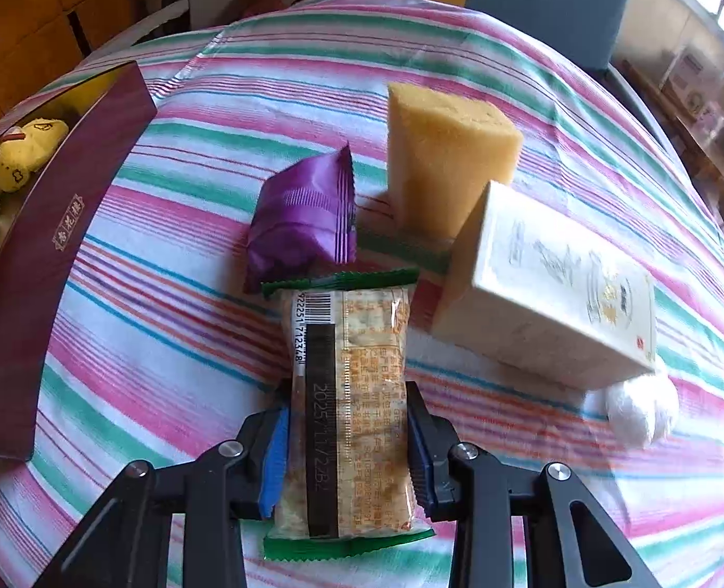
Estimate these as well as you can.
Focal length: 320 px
Any idea how far the cream box at pixel (552, 285) is from the purple packet at pixel (302, 217) in cm?
9.7 cm.
Is the cracker packet at pixel (349, 400) less than 20 cm away from where the picture was taken?
Yes.
the cream box at pixel (552, 285) further from lens than the point at (238, 220)
No.
